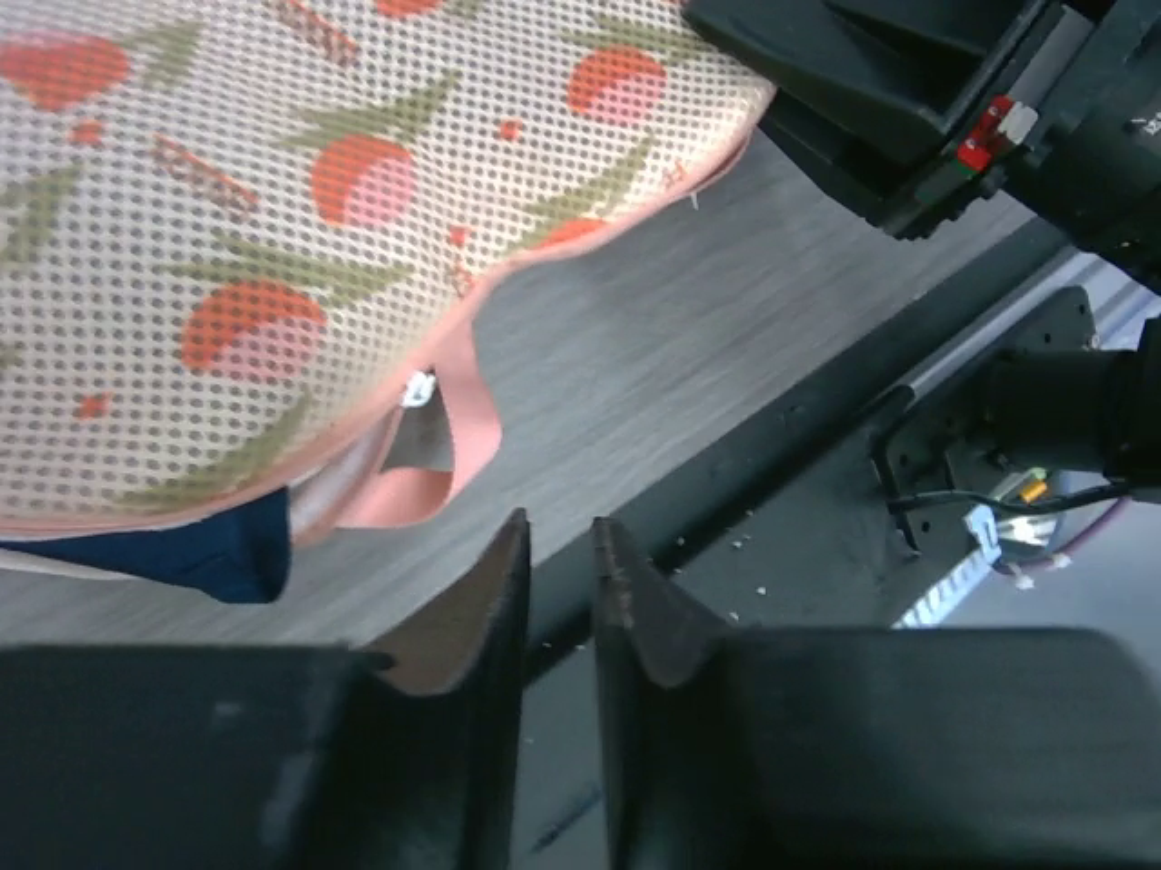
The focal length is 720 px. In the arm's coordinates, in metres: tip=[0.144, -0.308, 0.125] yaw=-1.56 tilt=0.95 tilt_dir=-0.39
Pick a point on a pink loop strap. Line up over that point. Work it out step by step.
Pink loop strap: pixel (405, 497)
Where the gripper would land: (430, 488)
Error right in the image ≈ -0.008 m
Error up in the image ≈ -0.003 m
Image right, in the arm's axes = (cos(yaw), sin(yaw)) = (cos(-1.56), sin(-1.56)) = (0.011, -1.000)
Image up, in the arm's axes = (-sin(yaw), cos(yaw)) = (1.000, 0.011)
Move = error right * image right + error up * image up = -0.008 * (0.011, -1.000) + (-0.003) * (1.000, 0.011) = (-0.003, 0.008) m
Goal = tip + move = (0.144, -0.308) + (-0.003, 0.008) = (0.141, -0.300) m
Length of the move = sqrt((-0.003)^2 + 0.008^2) = 0.009 m
Lined up to begin with (within 0.02 m)? 0.009 < 0.02, so yes
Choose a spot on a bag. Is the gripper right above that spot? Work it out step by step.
Bag: pixel (267, 203)
Where the gripper would land: (430, 488)
Error right in the image ≈ -0.053 m
Error up in the image ≈ 0.072 m
Image right, in the arm's axes = (cos(yaw), sin(yaw)) = (cos(-1.56), sin(-1.56)) = (0.011, -1.000)
Image up, in the arm's axes = (-sin(yaw), cos(yaw)) = (1.000, 0.011)
Move = error right * image right + error up * image up = -0.053 * (0.011, -1.000) + 0.072 * (1.000, 0.011) = (0.071, 0.054) m
Goal = tip + move = (0.144, -0.308) + (0.071, 0.054) = (0.215, -0.254) m
Length of the move = sqrt(0.071^2 + 0.054^2) = 0.089 m
Lined up (within 0.02 m)? 0.089 >= 0.02, so no
